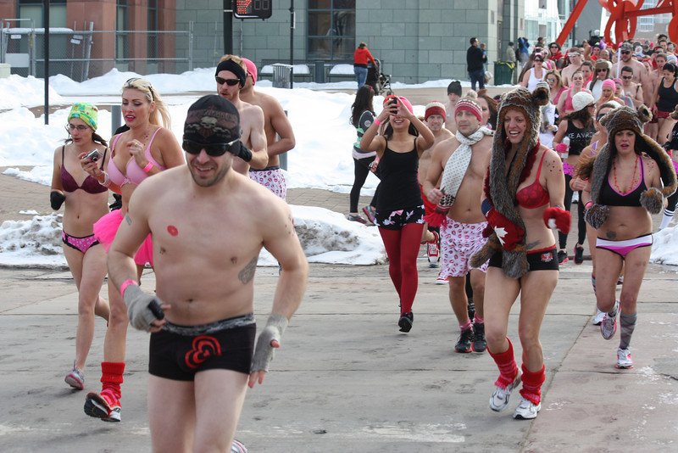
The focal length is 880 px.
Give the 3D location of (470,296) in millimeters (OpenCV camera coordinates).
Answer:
(1122, 595, 7512)

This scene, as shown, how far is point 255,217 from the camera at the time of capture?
140 inches

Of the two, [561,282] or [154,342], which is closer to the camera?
[154,342]

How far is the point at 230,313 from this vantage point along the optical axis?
3580 millimetres

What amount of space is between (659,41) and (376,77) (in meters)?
8.77

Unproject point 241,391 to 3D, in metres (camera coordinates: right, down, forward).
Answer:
(-0.39, 0.65, 3.47)

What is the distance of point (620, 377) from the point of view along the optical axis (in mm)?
5992

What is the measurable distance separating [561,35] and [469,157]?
95.3ft

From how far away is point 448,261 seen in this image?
6660 millimetres

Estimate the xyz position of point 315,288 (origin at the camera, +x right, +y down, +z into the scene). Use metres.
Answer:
(-0.25, 0.66, 9.34)

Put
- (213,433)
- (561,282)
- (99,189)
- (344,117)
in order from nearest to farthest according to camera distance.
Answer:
(213,433) < (99,189) < (561,282) < (344,117)

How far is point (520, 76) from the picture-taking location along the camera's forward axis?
20.4m

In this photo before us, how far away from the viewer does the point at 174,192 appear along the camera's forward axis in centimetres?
360

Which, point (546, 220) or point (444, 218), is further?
point (444, 218)

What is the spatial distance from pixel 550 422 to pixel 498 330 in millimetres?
616

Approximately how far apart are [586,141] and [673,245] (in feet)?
5.48

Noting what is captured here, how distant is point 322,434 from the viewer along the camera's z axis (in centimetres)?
504

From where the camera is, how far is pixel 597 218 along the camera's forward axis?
6.24 metres

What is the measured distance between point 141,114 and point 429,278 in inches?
196

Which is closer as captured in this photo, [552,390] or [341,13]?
[552,390]

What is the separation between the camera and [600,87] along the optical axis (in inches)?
559

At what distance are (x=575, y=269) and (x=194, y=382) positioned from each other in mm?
7437

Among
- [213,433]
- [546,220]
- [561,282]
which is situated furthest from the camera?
[561,282]
